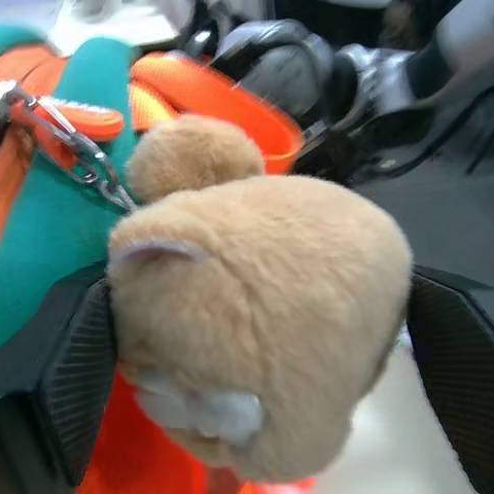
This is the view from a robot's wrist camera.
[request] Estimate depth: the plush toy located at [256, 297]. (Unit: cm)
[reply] 7.1 centimeters
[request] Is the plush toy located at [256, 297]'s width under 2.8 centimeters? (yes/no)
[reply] No
